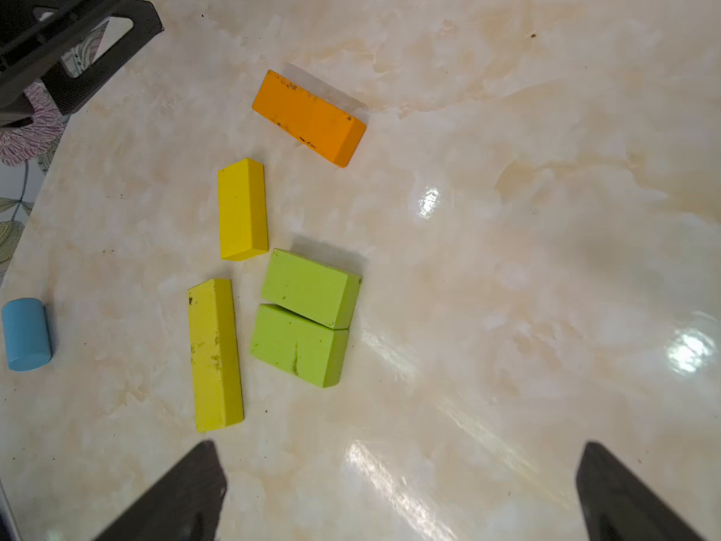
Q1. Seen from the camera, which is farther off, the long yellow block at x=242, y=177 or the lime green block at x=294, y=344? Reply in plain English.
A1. The long yellow block is further away.

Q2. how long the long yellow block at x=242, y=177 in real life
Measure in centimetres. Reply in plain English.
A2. close to 6.4cm

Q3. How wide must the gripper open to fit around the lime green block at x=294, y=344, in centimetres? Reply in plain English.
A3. The lime green block at x=294, y=344: about 3.0cm.

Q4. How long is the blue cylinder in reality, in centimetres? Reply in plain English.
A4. It measures roughly 6.2cm.

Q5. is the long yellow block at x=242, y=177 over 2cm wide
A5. Yep.

